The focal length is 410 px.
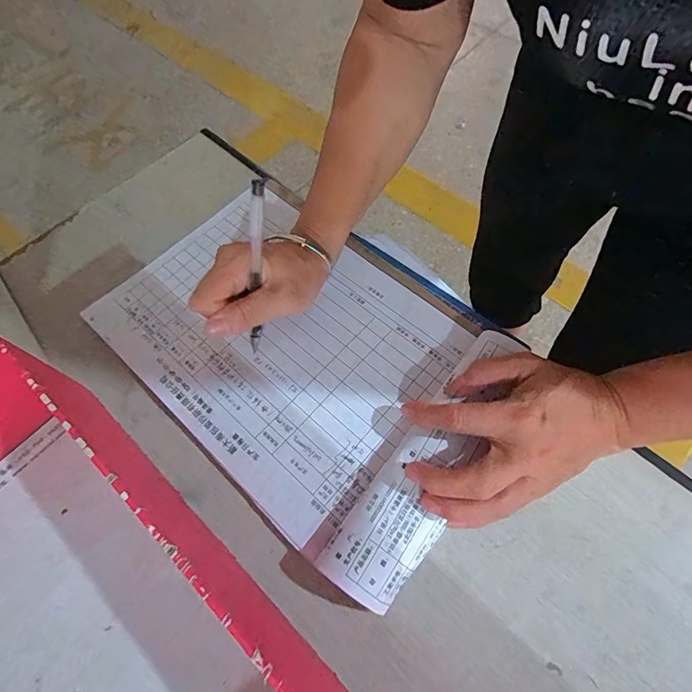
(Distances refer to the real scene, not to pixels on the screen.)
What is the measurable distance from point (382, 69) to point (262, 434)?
0.986 feet

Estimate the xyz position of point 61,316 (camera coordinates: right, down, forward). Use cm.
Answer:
(-25.4, -2.6, 37.0)

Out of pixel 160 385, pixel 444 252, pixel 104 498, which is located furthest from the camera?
pixel 444 252

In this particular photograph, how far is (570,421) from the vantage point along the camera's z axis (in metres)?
0.270

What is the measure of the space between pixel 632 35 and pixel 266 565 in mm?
365

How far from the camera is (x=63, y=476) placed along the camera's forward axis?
0.305 metres

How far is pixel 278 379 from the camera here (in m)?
0.337

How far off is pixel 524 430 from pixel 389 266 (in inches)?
7.44

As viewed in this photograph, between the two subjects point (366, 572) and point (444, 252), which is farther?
point (444, 252)

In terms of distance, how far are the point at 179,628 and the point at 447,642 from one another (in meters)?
0.170

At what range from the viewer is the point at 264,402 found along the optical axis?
1.077 feet

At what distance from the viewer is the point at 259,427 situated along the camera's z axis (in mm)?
319

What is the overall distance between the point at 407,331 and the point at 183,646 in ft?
0.884

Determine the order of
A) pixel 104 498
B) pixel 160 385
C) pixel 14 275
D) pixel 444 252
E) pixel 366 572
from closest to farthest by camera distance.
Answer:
pixel 366 572, pixel 104 498, pixel 160 385, pixel 14 275, pixel 444 252

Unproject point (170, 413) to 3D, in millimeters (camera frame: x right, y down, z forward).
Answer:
(-139, 54, 329)

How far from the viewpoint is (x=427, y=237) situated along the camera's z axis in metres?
1.312

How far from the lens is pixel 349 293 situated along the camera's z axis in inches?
14.52

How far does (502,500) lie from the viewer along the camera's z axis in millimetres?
251

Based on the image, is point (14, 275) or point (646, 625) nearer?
point (646, 625)

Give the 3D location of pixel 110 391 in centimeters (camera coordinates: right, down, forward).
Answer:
(-19.6, 3.8, 34.3)

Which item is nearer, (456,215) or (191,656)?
(191,656)

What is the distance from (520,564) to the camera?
0.923 ft

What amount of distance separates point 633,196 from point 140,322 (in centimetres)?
53.9
